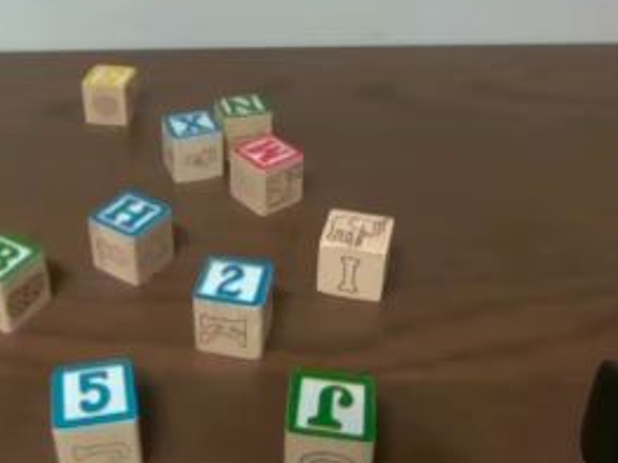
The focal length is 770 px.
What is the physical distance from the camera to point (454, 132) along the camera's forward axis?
1.659 ft

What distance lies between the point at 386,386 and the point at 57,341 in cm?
14.3

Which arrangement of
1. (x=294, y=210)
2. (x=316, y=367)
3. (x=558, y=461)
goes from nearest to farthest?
(x=558, y=461) → (x=316, y=367) → (x=294, y=210)

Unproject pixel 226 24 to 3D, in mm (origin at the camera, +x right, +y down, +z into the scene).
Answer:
(-66, -165, 595)

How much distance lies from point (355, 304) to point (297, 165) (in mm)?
88

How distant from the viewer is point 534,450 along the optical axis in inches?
12.13

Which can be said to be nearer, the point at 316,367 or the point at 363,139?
the point at 316,367

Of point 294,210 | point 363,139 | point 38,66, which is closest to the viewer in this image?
point 294,210

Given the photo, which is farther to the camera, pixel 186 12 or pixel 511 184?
pixel 186 12

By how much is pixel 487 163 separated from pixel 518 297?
121mm

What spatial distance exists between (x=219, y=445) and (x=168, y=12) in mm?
392

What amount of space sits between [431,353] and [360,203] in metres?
0.12

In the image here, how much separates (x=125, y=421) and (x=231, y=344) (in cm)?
7.4

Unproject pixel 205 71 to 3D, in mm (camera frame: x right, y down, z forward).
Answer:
(-79, -121, 566)

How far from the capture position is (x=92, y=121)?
0.49 m

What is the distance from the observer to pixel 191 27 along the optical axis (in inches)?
23.35

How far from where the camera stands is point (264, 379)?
32.6cm

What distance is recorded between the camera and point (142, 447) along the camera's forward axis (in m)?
0.28

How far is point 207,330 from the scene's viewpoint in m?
0.33

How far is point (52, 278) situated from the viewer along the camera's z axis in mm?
367

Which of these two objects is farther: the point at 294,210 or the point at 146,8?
the point at 146,8

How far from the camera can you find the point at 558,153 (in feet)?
1.60

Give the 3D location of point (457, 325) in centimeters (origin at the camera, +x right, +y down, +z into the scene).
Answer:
(6.4, 4.1, 35.9)
